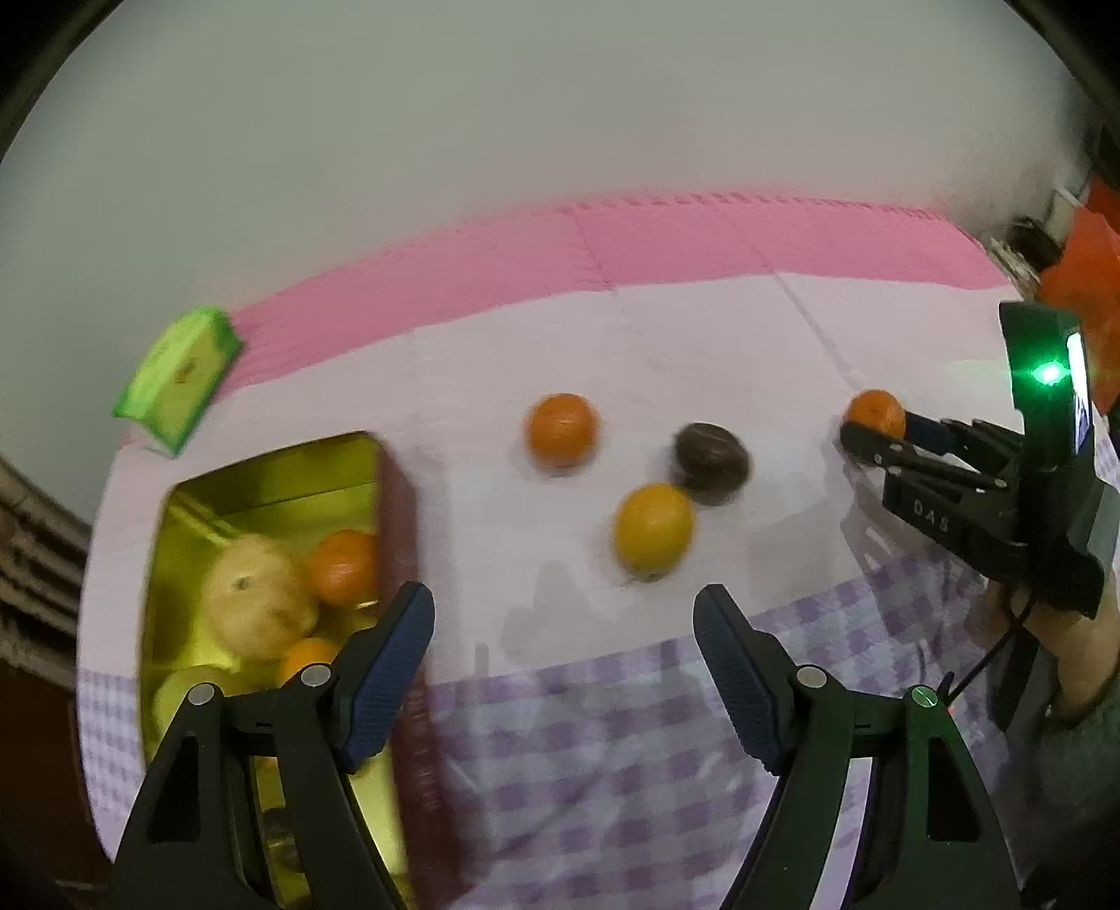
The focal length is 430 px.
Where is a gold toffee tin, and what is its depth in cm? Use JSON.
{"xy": [280, 470], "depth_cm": 20.2}
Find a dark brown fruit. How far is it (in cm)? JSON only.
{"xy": [712, 455], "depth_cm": 18.9}
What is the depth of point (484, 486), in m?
0.225
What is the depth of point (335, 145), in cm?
25.9
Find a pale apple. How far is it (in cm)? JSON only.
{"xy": [258, 605], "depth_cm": 15.0}
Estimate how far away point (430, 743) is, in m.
0.154
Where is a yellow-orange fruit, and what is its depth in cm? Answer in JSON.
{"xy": [654, 529], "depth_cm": 17.3}
